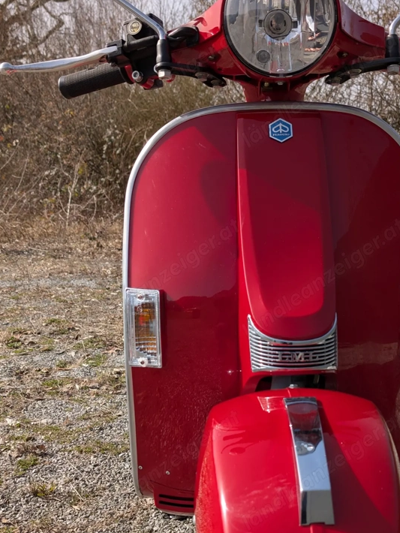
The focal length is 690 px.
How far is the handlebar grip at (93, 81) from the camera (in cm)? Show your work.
Edge pixels: (59, 89), (124, 70)
Actual span ≈ 10.3 cm
Span in pixels = sqrt((124 - 59)^2 + (89 - 70)^2) = 68 px
Depth = focal length * actual span / span in pixels = 690 * 10.3 / 68 = 104.5 cm
